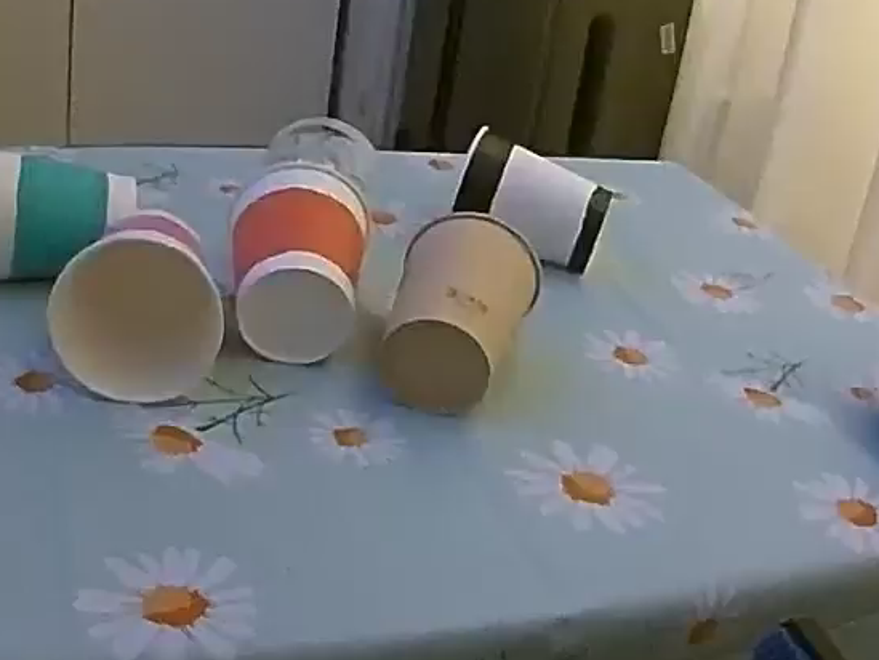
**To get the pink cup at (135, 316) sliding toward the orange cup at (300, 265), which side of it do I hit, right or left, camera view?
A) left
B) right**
A

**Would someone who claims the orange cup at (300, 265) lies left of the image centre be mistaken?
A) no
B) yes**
A

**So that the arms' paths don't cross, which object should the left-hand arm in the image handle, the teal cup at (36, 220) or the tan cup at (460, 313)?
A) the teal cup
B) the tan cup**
A

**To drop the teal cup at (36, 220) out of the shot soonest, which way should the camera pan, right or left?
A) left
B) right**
B

